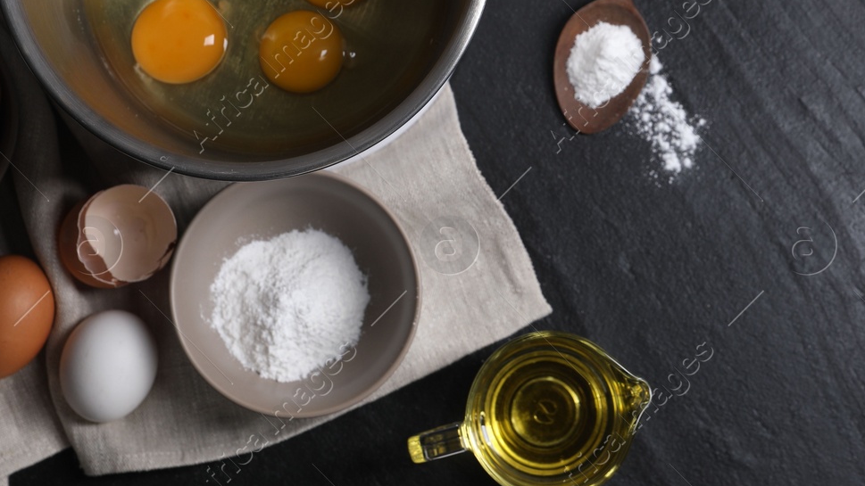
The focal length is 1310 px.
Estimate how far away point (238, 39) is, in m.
0.654
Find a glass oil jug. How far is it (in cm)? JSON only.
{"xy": [544, 418], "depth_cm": 68.6}
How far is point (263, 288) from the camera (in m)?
0.654
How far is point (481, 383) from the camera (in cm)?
67.8
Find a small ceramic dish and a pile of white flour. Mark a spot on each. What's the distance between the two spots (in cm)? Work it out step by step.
Small ceramic dish: at (270, 222), depth ≈ 66.8 cm
Pile of white flour: at (289, 304), depth ≈ 64.7 cm
Gap across the image ≈ 4.0 cm
Depth gap = 66.8 - 64.7 = 2.1 cm
Distance = √(gap across the image² + depth gap²) = √(4.0² + 2.1²) = 4.5 cm
